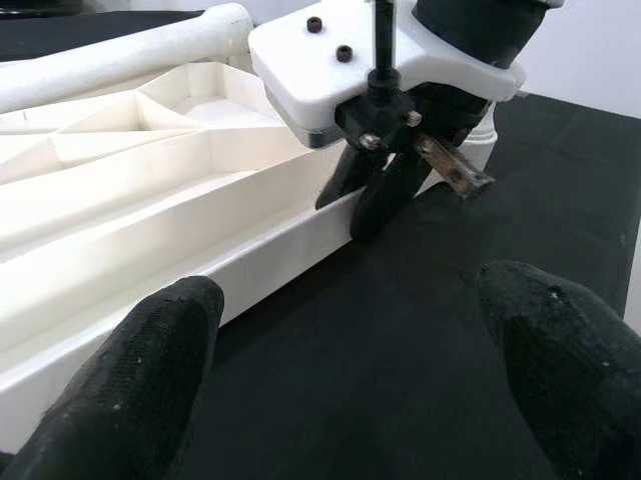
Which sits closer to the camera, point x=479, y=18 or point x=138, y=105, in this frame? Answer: Point x=479, y=18
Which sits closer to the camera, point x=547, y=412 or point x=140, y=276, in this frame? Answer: Point x=547, y=412
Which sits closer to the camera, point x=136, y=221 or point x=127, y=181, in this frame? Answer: Point x=136, y=221
